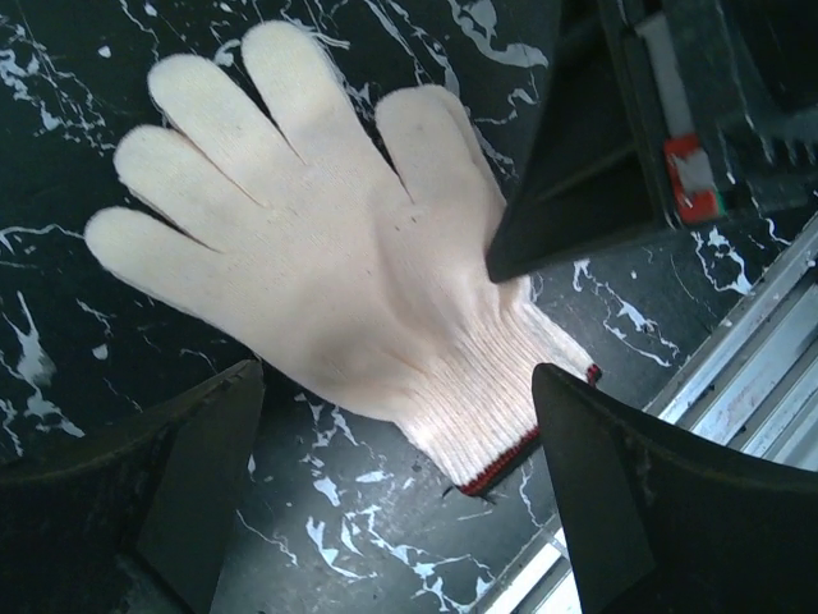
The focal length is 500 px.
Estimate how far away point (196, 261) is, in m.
0.20
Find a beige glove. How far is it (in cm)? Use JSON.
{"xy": [327, 259], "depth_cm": 20.9}
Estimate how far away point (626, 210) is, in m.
0.14
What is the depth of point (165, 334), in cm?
20.9
